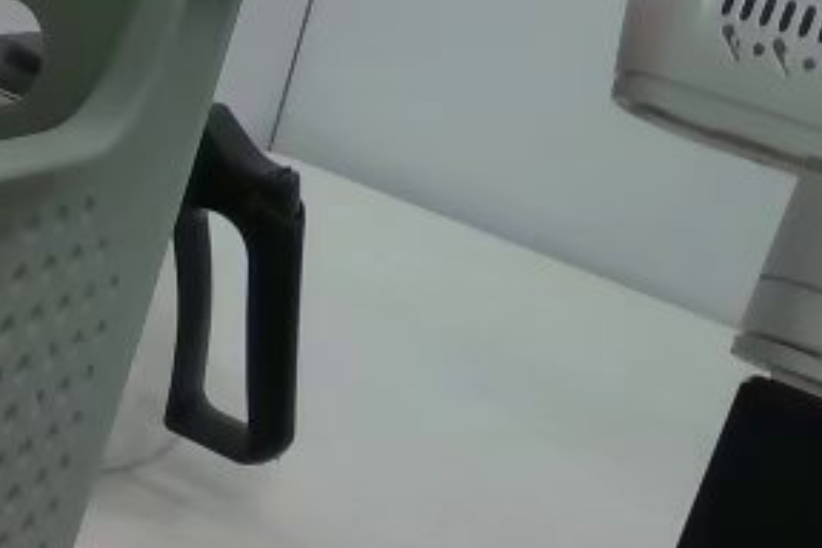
<question>If each half of the frame held a separate inventory, which half's inventory, left or right, would be missing the black looped handle?</question>
<answer>right</answer>
<question>To tow the black looped handle further from the centre of the photo, which side of it should the rope be tied to, right or left?</question>
<answer>left</answer>
